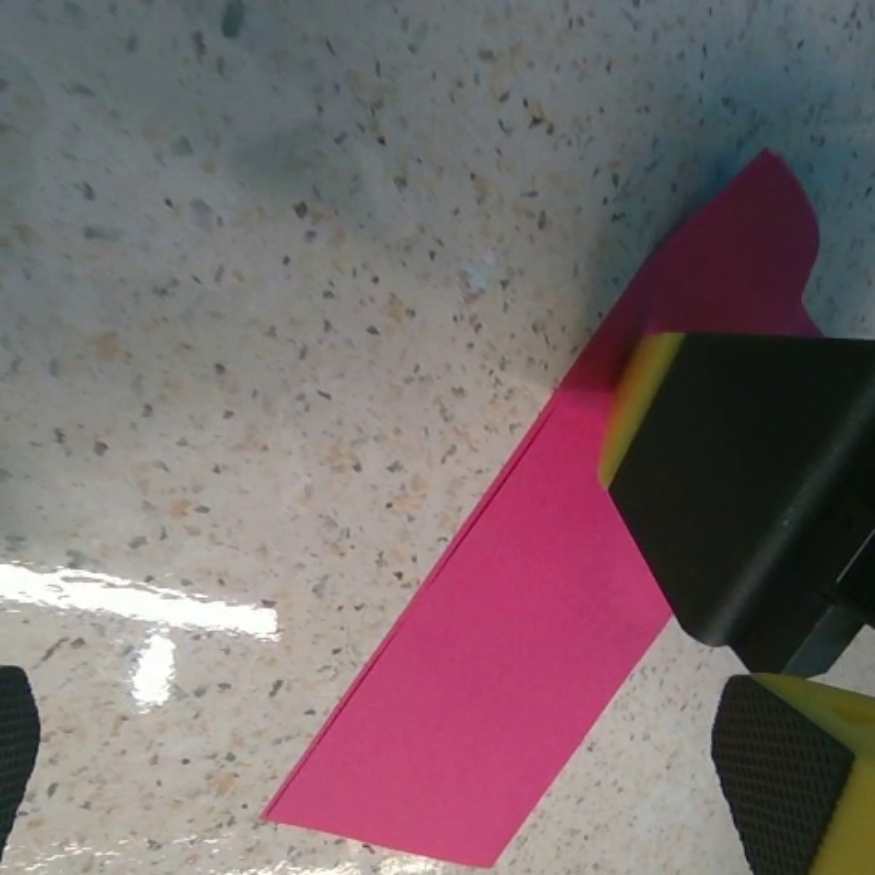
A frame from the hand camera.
how far do the fingers have to go forward to get to the pink paper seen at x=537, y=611 -> About 81 mm along the axis.
For alignment with the pink paper, what lateral step should the arm take? -> From here, 43 mm to the right.
